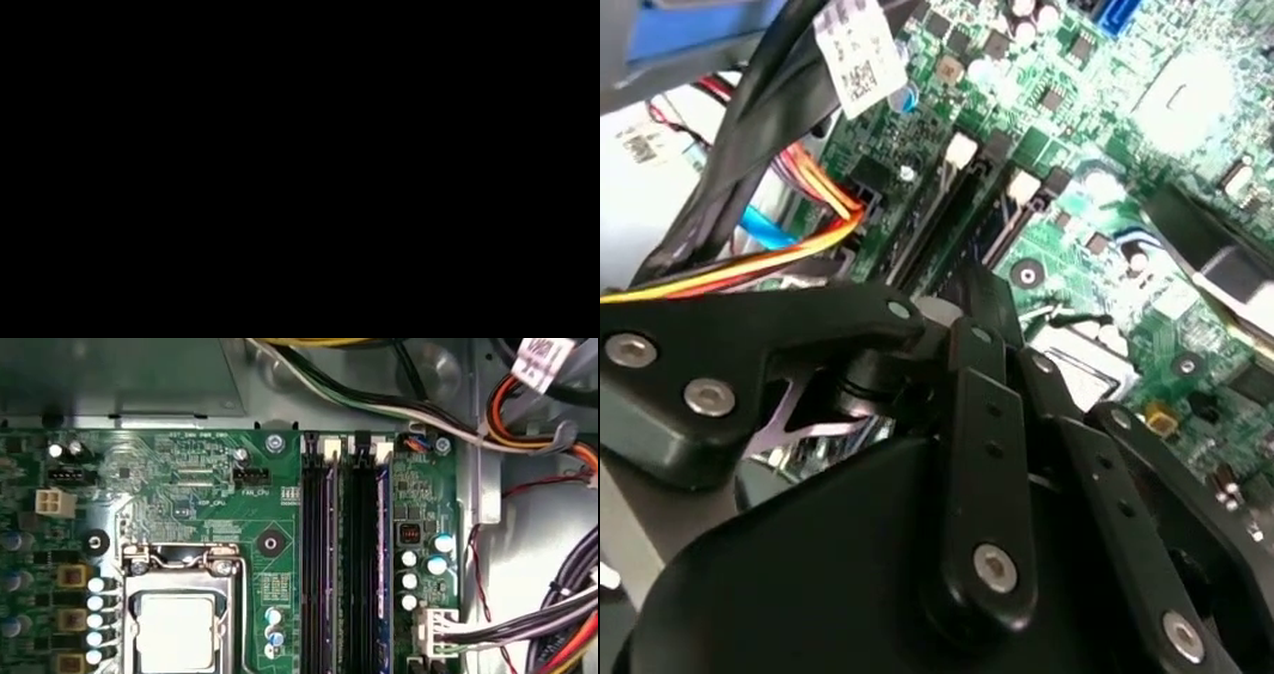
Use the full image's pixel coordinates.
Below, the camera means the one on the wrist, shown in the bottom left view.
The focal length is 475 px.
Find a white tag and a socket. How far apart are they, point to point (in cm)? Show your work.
White tag: at (541, 352), depth ≈ 13.5 cm
Socket: at (177, 631), depth ≈ 19.6 cm
Gap across the image ≈ 15.1 cm
Depth gap = 19.6 − 13.5 = 6.1 cm
Total distance = √(gap across the image² + depth gap²) = √(15.1² + 6.1²) = 16.3 cm
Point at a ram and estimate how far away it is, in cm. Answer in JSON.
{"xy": [384, 595], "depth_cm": 18.1}
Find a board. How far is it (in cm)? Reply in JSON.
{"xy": [169, 487], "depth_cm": 20.4}
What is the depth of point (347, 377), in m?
0.217
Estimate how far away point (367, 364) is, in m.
0.218
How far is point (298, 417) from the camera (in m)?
0.215
